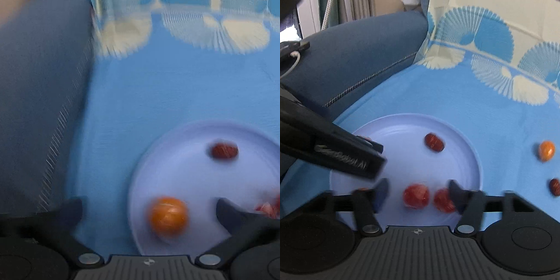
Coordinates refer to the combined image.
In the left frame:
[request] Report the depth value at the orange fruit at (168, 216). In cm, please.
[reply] 18.5 cm
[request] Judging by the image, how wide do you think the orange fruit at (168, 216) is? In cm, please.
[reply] 4.1 cm
